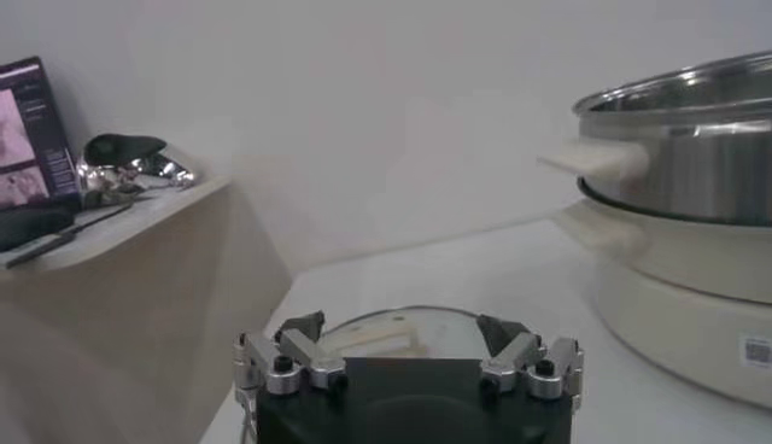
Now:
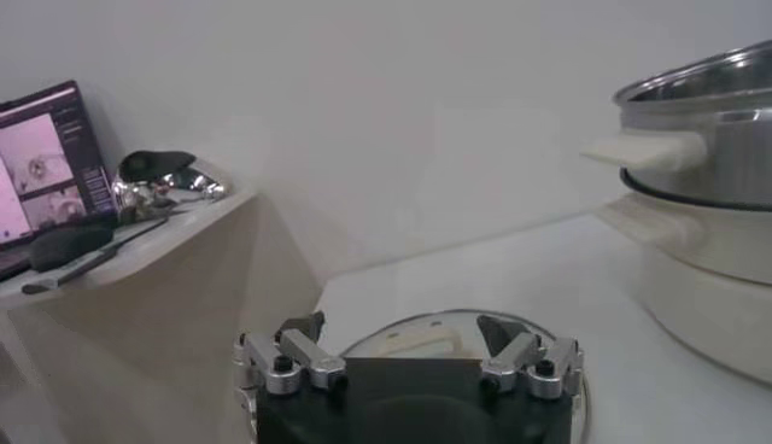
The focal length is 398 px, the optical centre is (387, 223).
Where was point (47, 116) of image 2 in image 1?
[8, 92]
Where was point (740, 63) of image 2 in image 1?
[690, 81]
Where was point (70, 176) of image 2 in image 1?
[32, 156]
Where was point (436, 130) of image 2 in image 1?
[410, 129]
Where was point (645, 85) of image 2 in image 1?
[605, 96]
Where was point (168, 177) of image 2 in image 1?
[136, 163]
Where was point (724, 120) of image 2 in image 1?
[669, 133]
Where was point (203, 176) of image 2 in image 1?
[173, 163]
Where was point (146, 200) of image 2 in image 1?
[112, 185]
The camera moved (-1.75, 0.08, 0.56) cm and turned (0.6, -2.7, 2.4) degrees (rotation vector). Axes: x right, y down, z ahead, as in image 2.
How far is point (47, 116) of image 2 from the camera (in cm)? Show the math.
In image 1: (8, 92)
Lens distortion: small
Without the rotation = (8, 92) rotated by (-0.6, 2.7, -2.4) degrees = (39, 117)
Shift in x = 39 - 47 = -8 px, too small to triangulate
Depth: about 68.3 cm
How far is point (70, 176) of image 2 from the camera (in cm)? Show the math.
In image 1: (32, 156)
Lens distortion: small
Without the rotation = (32, 156) rotated by (-0.6, 2.7, -2.4) degrees = (63, 177)
Shift in x = 63 - 70 = -7 px, too small to triangulate
Depth: about 69.1 cm
